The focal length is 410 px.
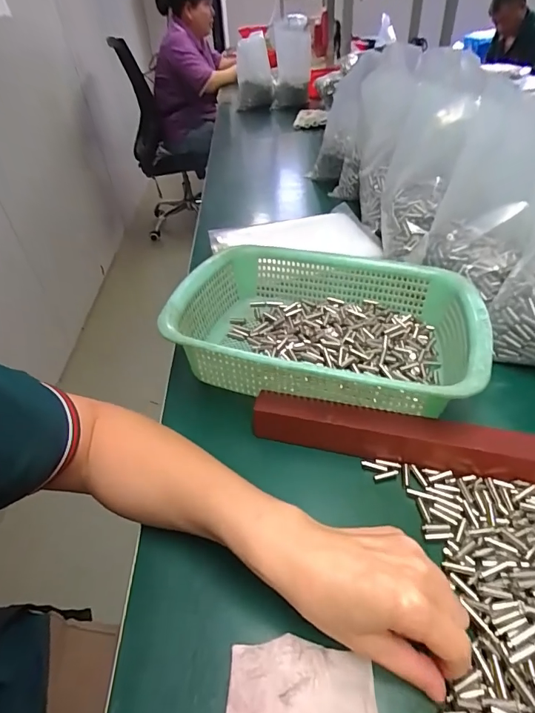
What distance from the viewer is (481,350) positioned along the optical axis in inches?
13.60

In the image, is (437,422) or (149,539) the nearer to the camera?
(149,539)

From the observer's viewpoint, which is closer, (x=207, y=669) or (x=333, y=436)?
(x=207, y=669)

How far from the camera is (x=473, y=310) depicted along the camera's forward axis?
1.316 ft

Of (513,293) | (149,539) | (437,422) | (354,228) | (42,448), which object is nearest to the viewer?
(42,448)

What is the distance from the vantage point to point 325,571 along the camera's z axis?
0.234 m

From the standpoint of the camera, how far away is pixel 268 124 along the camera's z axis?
1446 millimetres

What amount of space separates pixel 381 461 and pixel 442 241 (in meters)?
0.294

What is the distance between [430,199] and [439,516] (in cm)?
45.2

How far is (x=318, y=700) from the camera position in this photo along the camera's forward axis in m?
0.235

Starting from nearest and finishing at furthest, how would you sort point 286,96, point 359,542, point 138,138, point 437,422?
point 359,542 < point 437,422 < point 286,96 < point 138,138

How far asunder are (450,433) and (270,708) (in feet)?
0.738

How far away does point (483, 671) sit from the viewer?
0.238 meters

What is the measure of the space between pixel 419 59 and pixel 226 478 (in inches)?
35.01

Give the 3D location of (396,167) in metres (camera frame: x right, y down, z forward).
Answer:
(0.199, -0.292, 0.639)

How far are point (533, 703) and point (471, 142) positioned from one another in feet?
1.598

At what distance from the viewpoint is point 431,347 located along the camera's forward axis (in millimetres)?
454

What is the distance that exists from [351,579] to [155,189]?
2.606m

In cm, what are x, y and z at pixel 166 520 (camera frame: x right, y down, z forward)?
(-7.3, 11.8, 29.8)

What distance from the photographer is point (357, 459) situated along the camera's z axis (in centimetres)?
36.1

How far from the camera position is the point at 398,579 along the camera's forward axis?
0.222 metres

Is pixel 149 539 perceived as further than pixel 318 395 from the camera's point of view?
No

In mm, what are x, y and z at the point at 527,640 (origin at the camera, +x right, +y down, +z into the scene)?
(151, 165, 239)
